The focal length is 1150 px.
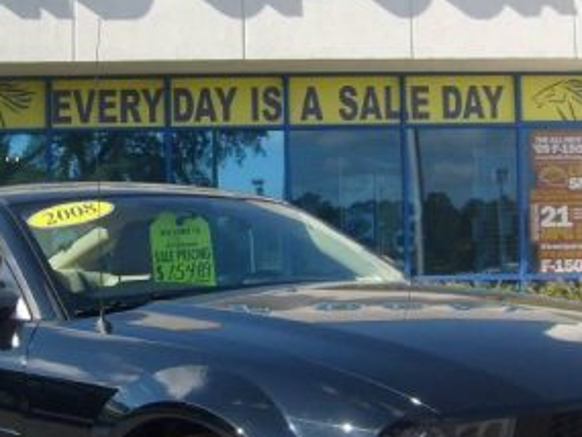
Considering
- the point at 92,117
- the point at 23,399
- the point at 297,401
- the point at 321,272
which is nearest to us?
the point at 297,401

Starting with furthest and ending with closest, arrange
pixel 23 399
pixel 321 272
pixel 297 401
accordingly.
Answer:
pixel 321 272, pixel 23 399, pixel 297 401

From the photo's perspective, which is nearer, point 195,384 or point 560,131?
point 195,384

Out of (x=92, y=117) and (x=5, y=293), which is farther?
(x=92, y=117)

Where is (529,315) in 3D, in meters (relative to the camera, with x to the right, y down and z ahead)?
(0.79, 0.32, 3.85)

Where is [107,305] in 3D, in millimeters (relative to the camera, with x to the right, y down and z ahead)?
(-645, 305, 4018)

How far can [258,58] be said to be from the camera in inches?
591

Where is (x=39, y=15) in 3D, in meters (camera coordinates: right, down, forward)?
(-3.23, -2.62, 14.77)

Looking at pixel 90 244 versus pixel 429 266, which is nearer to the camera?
pixel 90 244

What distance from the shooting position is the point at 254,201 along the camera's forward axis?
506 centimetres

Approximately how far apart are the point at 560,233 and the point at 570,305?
12.6 metres

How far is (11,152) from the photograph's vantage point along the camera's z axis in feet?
52.1

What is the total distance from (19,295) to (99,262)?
32cm

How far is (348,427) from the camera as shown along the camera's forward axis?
2981mm

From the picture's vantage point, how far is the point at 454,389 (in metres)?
3.05

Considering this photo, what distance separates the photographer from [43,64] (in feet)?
49.1

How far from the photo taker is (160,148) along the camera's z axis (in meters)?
16.0

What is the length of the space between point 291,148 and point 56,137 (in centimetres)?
326

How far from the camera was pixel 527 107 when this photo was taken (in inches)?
651

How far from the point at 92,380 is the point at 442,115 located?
43.4 feet

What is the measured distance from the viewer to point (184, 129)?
52.4 ft

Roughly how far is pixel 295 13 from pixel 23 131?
4.12 metres

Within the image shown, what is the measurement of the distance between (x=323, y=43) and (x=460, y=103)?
2.49m
